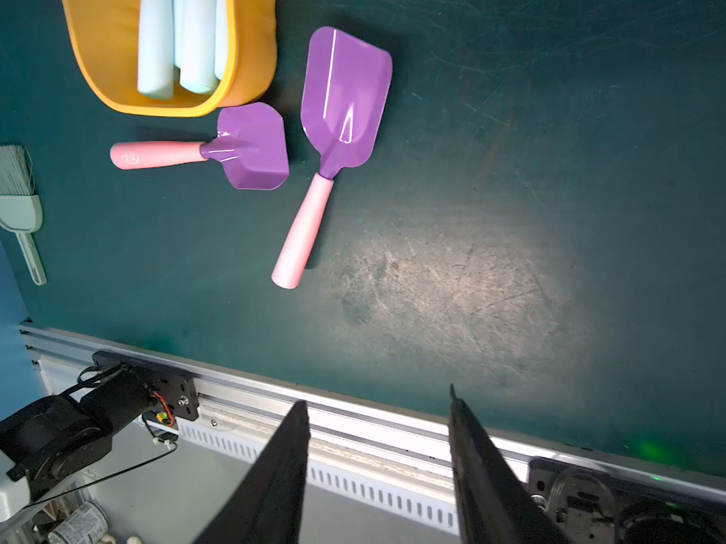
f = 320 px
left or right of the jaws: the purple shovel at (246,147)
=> left
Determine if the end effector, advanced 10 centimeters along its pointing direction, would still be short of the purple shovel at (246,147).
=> Yes.
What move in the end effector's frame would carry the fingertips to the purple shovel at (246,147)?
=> Left by 11.5 centimeters, up by 3.2 centimeters, forward by 23.0 centimeters.
